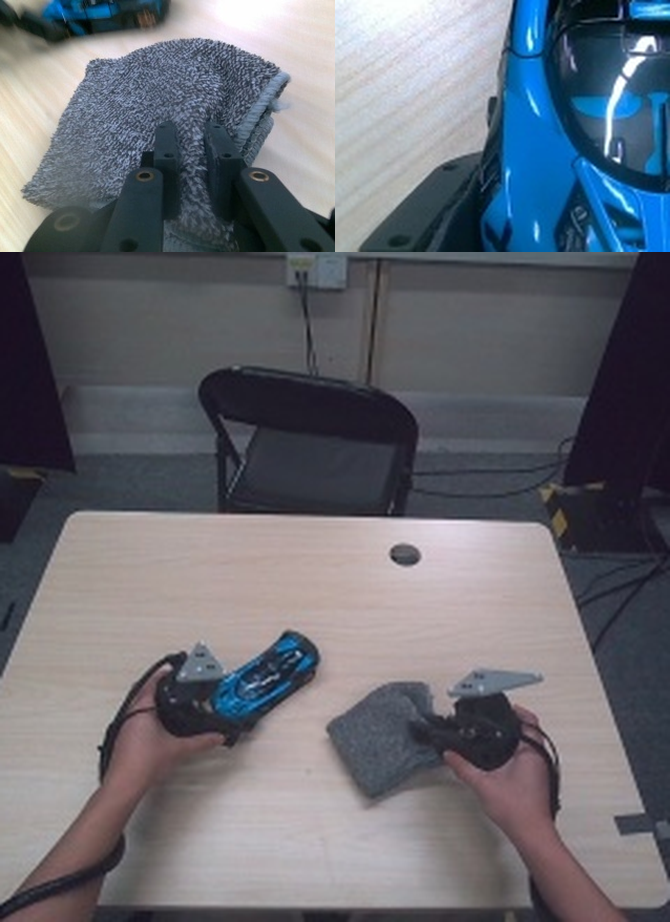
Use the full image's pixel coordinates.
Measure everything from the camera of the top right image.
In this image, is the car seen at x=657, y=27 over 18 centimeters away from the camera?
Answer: No.
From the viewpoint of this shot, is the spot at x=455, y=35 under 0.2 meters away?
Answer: Yes.
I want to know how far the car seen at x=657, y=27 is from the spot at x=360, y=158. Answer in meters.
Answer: 0.079 meters or so.
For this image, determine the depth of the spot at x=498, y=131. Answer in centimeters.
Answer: Estimated at 8.6 centimeters.
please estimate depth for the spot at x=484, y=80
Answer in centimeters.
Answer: It's about 13.4 centimeters away.
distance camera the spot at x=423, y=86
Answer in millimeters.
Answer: It's about 136 millimeters away.
